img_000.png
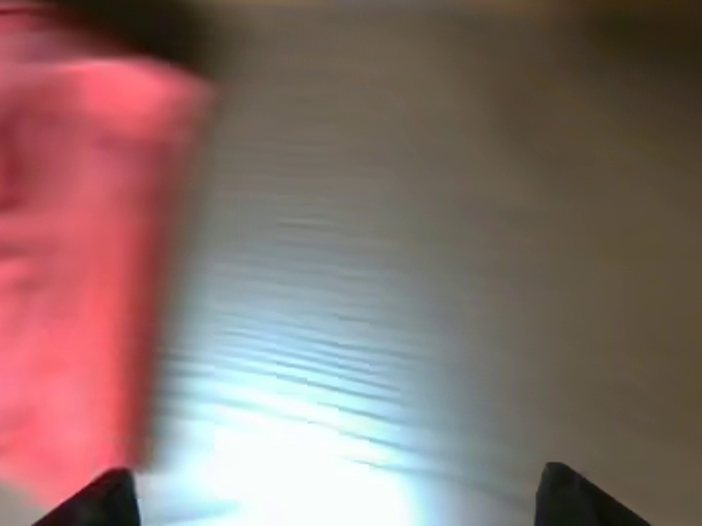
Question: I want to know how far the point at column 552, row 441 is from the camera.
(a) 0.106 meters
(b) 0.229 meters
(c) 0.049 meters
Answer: b

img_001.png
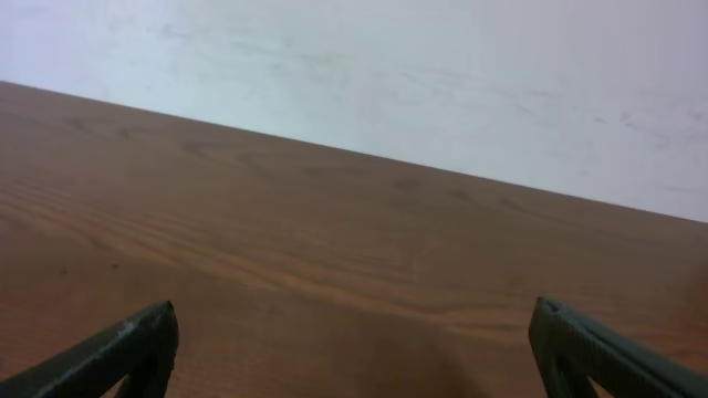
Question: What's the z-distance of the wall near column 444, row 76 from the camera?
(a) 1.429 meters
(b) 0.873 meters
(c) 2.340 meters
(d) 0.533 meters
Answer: d

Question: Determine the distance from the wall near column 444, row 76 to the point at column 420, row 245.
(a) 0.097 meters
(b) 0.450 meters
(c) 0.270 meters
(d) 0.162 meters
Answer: c

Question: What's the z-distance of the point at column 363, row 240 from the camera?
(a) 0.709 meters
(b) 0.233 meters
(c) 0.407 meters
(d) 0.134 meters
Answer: c

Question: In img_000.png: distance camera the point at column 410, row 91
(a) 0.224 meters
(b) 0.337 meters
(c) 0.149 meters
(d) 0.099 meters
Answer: a

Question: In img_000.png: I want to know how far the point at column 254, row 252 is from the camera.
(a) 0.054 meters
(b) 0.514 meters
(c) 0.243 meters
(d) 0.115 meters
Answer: c

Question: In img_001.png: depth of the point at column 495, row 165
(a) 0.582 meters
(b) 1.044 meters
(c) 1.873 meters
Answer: a

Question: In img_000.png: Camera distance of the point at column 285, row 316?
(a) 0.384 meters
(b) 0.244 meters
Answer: b

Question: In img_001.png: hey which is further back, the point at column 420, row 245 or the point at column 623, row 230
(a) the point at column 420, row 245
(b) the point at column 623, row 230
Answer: b

